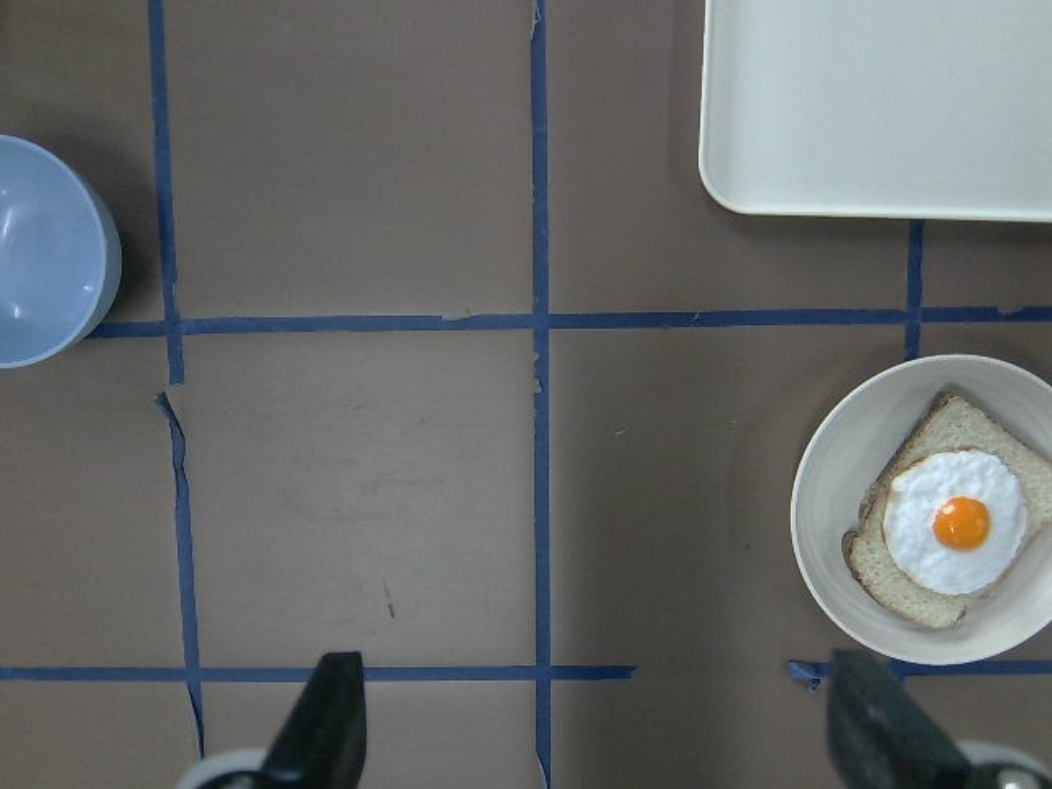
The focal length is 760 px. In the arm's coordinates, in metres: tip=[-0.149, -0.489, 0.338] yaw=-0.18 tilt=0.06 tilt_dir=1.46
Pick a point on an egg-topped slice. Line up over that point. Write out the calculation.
Egg-topped slice: at (955, 516)
Spot straight below the gripper: (556, 455)
Offset right in the image ≈ 0.246 m
Offset up in the image ≈ -0.039 m
Image right, in the arm's axes = (cos(yaw), sin(yaw)) = (cos(-0.18), sin(-0.18)) = (0.984, -0.179)
Image up, in the arm's axes = (-sin(yaw), cos(yaw)) = (0.179, 0.984)
Move = offset right × image right + offset up × image up = 0.246 × (0.984, -0.179) + (-0.039) × (0.179, 0.984) = (0.235, -0.082) m
Goal = tip + move = (-0.149, -0.489) + (0.235, -0.082) = (0.086, -0.571) m
Length of the move = √(0.235² + (-0.082)²) = 0.249 m
Lined up before the move (within 0.02 m)? 0.249 ≥ 0.02, so no
